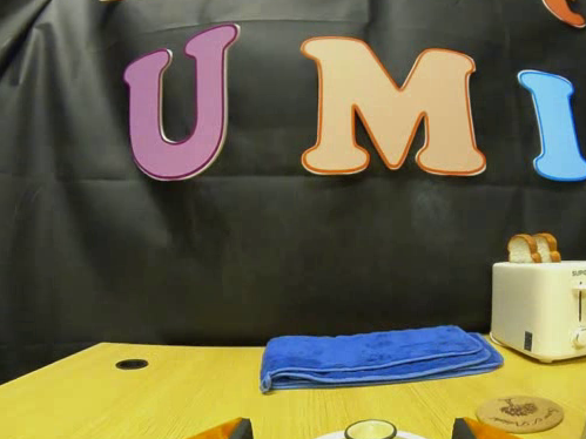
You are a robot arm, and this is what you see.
The camera depth at pixel column 267, row 68 is 27.5 inches.
Taking depth into account, pixel column 113, row 324 and pixel column 509, row 13 are 47.1 inches apart.
From where the picture was taken, pixel column 113, row 324 is about 26.6 inches away.
From the lens, pixel column 471, row 264 is about 25.2 inches away.
